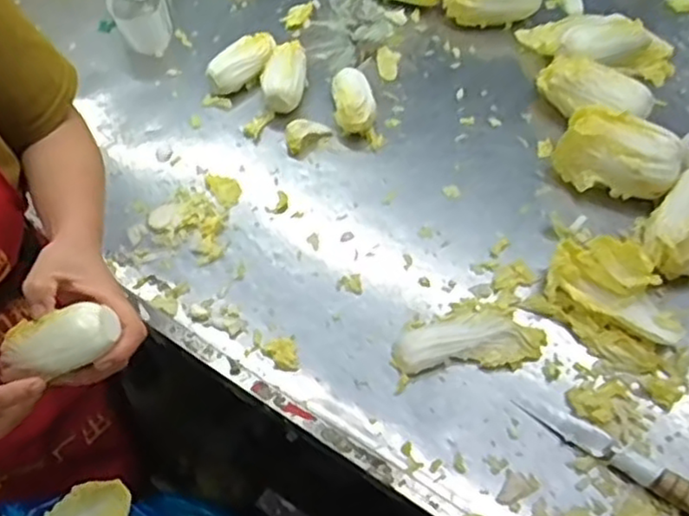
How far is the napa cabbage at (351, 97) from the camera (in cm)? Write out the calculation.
Endpoints: (349, 67), (358, 135)
Actual size: about 9.2 cm
Apparent size = sqrt((358 - 349)^2 + (135 - 67)^2) = 69 px
Focal length: about 690 px
Distance from the camera = focal length * actual size / apparent size = 690 * 9.2 / 69 = 92.0 cm
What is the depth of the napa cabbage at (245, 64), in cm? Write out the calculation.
Endpoints: (210, 84), (274, 39)
Actual size: about 10.7 cm
Apparent size = sqrt((274 - 210)^2 + (84 - 39)^2) = 78 px
Distance from the camera = focal length * actual size / apparent size = 690 * 10.7 / 78 = 94.7 cm
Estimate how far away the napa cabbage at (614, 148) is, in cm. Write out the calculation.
Endpoints: (570, 119), (688, 164)
Actual size: about 16.5 cm
Apparent size = sqrt((688 - 570)^2 + (164 - 119)^2) = 126 px
Distance from the camera = focal length * actual size / apparent size = 690 * 16.5 / 126 = 90.4 cm
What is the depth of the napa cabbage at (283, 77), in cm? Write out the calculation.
Endpoints: (284, 42), (284, 115)
Actual size: about 9.8 cm
Apparent size = 115 - 42 = 73 px
Distance from the camera = focal length * actual size / apparent size = 690 * 9.8 / 73 = 92.6 cm
